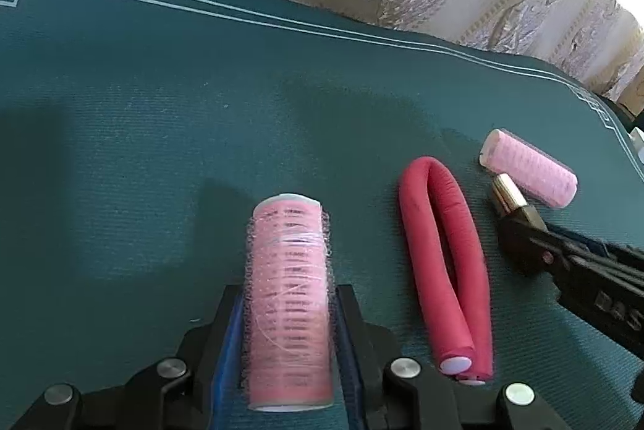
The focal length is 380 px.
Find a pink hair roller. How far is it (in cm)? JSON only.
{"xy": [288, 294], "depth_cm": 10.6}
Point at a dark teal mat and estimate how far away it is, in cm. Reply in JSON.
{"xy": [48, 145], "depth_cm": 16.1}
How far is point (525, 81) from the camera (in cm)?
35.0
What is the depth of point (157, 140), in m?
0.178
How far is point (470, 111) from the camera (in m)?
0.269
